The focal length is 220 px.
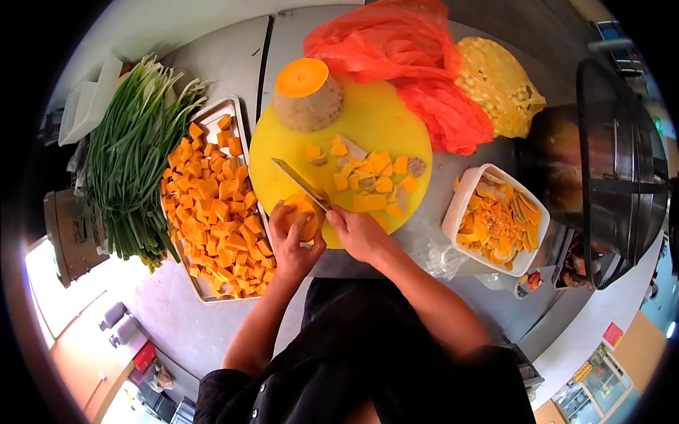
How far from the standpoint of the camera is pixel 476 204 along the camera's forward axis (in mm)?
444

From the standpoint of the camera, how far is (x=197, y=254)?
1.667 ft

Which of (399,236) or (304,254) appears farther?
(399,236)

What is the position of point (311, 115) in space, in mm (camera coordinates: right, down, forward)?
(-85, -209, 370)

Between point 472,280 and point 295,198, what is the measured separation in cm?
147.5

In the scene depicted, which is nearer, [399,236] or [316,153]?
[316,153]

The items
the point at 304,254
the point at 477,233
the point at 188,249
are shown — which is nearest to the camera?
the point at 304,254

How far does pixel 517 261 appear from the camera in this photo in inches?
20.56

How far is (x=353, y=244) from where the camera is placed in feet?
1.174

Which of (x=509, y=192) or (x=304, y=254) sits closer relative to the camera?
(x=304, y=254)

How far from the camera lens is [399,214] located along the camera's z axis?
0.494m

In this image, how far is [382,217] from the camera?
0.501 metres

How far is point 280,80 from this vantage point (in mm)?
309

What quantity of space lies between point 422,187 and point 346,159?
0.179 m

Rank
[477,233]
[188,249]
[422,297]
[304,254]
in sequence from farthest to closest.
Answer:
[188,249] → [477,233] → [304,254] → [422,297]

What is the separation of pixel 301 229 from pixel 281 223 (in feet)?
0.131

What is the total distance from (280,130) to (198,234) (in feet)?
1.162

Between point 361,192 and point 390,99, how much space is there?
0.732 ft

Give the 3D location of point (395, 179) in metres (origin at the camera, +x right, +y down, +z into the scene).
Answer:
(0.086, -0.101, 0.467)

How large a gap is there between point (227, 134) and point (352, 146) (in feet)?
1.095

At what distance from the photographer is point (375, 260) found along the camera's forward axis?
352 mm

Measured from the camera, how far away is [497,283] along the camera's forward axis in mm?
919

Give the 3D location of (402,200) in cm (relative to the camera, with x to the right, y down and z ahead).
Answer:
(10.3, -5.8, 48.1)
